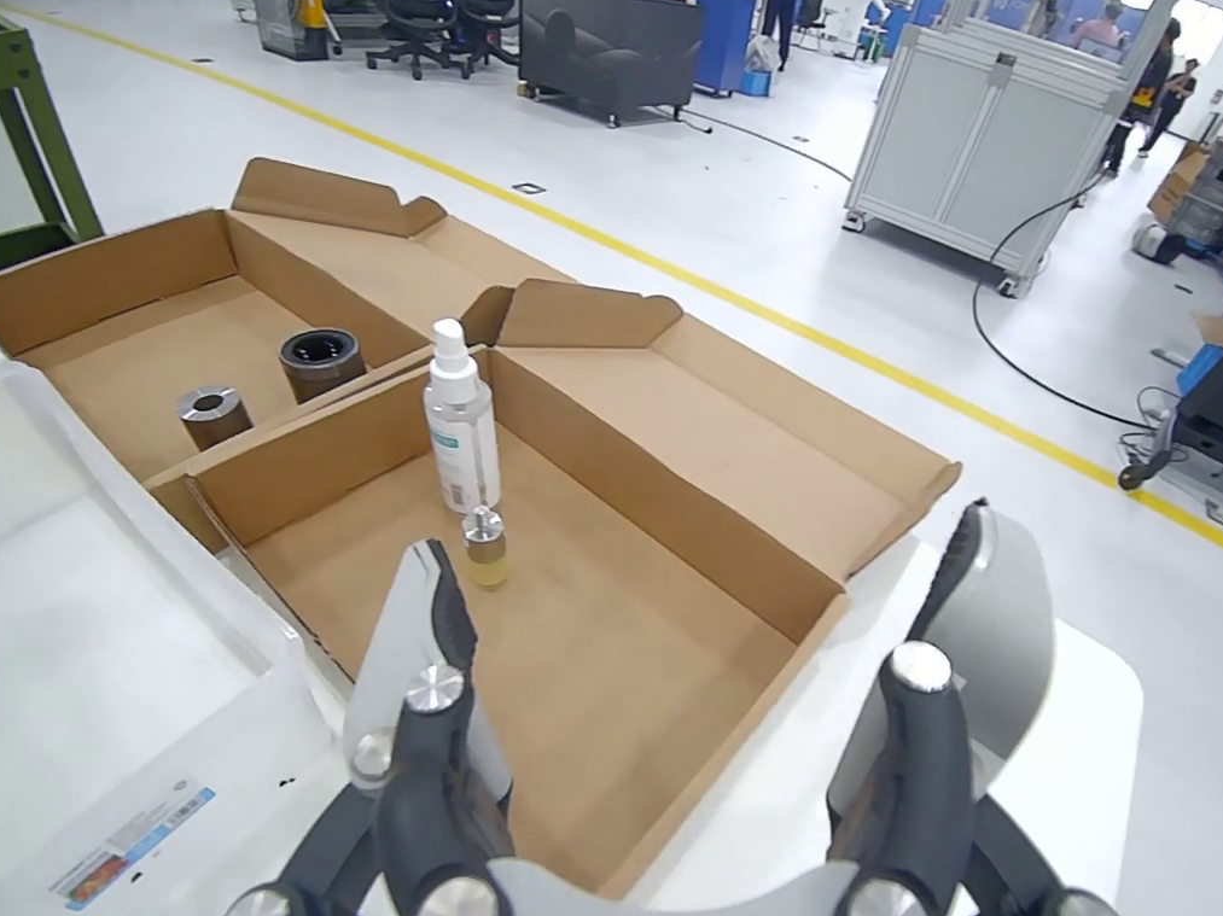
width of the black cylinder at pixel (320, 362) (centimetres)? 5.0 centimetres
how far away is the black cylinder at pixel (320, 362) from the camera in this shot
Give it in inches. 15.0 inches
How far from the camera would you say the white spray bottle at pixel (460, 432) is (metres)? 0.352 metres
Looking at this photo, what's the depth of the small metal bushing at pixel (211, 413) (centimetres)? 36.6 centimetres
